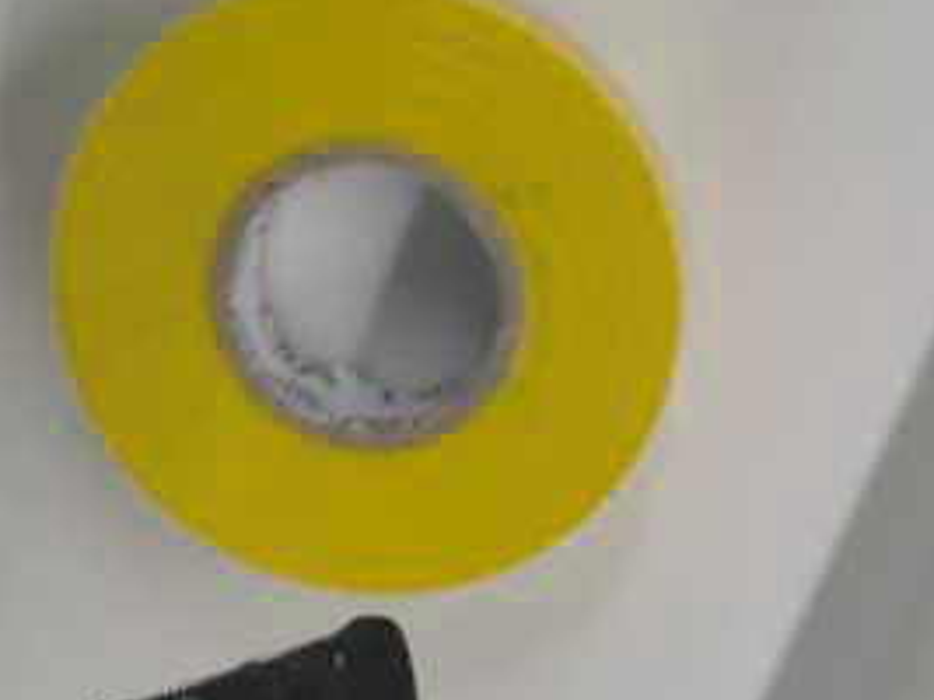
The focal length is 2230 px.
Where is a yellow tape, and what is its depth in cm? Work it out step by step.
Pixel: (610, 292)
Edge pixels: (50, 283), (680, 283)
Apparent size = 680 - 50 = 630 px
Real size ~ 7.2 cm
Distance from the camera = focal length * real size / apparent size = 2230 * 7.2 / 630 = 25.5 cm
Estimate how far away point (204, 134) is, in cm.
25.1
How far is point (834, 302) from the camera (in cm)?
28.2
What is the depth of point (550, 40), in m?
0.250
